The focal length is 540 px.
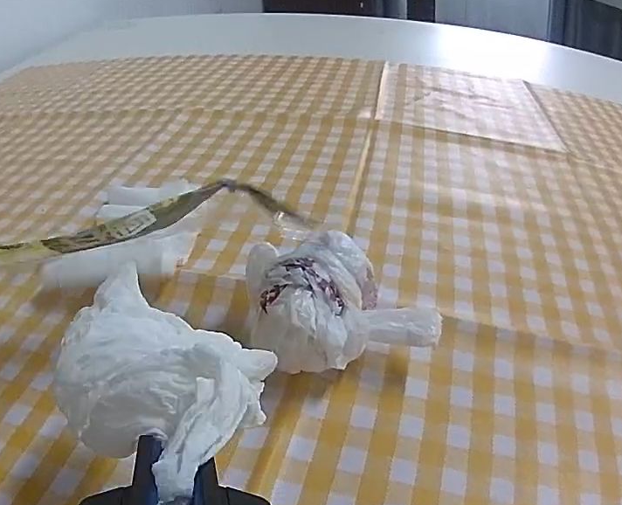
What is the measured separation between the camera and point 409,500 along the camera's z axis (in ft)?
0.618

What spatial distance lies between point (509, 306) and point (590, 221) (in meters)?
0.145

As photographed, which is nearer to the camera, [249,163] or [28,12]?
[249,163]

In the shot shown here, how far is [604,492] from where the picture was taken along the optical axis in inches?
7.45

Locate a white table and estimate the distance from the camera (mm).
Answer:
[314,28], 885 mm

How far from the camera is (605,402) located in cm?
23.0

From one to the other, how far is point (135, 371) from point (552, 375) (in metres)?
0.205

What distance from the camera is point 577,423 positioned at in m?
0.220

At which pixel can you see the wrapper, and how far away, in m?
[104,232], 0.286 m

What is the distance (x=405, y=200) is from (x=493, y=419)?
0.190 metres

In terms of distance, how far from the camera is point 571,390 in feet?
0.774

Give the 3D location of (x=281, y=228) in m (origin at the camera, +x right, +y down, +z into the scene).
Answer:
(-0.018, -0.015, 0.343)

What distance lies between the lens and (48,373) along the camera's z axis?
231 mm

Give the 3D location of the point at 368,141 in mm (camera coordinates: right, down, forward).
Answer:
(53, -97, 465)

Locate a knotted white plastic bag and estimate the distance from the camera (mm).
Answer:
(318, 298), 218 mm

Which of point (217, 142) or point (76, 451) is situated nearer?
point (76, 451)

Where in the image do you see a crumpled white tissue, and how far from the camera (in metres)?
(148, 383), 0.125 metres

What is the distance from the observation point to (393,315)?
0.236 m

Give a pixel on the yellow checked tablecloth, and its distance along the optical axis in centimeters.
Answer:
(566,427), 21.8 centimeters

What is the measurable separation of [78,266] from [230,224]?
106 millimetres

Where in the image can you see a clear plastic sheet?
(472, 110)

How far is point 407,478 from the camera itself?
197 millimetres

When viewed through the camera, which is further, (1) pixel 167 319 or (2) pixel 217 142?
(2) pixel 217 142
